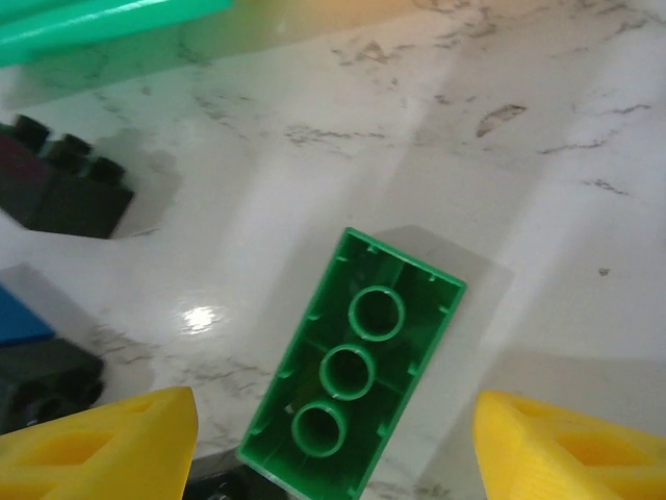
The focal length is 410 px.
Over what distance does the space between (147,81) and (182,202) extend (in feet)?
0.149

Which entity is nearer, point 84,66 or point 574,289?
point 574,289

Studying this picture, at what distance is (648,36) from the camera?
108mm

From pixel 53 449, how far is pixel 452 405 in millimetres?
93

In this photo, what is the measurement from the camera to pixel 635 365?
105 millimetres

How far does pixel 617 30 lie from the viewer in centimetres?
11.0

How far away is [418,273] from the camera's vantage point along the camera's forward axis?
0.365 feet

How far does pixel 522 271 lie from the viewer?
4.41 inches

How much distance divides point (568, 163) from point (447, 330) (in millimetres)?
57

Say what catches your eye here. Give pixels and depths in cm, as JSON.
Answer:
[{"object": "upturned green lego", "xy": [354, 365], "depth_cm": 11.2}]

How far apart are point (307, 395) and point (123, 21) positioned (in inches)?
4.59

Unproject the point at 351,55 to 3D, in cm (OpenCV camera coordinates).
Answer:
(0.6, -6.1, 12.6)

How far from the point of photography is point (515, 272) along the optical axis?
0.112 metres

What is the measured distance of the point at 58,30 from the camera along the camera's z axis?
0.114 m

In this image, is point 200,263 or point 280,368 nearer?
point 280,368

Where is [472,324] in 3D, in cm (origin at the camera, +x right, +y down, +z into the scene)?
(3.9, 2.0, 11.4)

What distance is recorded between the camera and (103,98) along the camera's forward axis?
0.145 metres
